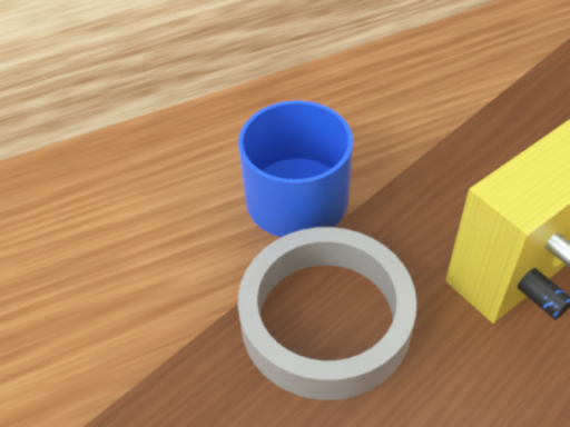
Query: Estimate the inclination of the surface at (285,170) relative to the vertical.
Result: about 90 degrees
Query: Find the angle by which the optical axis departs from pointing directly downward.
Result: about 39 degrees
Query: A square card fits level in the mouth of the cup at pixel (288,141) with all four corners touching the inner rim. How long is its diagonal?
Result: about 2.5 in
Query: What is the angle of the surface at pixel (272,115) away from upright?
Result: about 1 degree
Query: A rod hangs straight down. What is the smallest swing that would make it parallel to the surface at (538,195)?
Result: about 90 degrees
